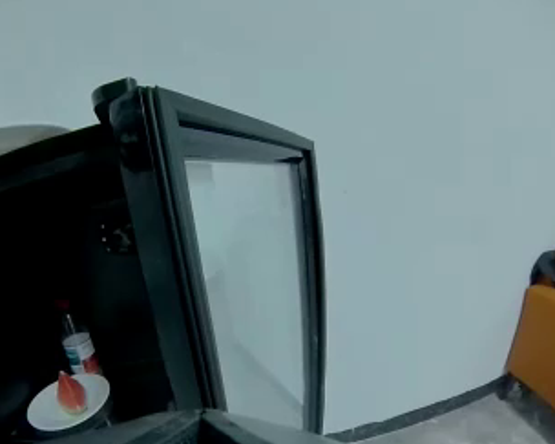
- the surface at 418,342 rearward offset from the bottle at 77,349 (millimetres): 381
- direct distance the surface at 437,211–the surface at 110,90 (millimetres): 810
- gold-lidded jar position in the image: Gold-lidded jar not found
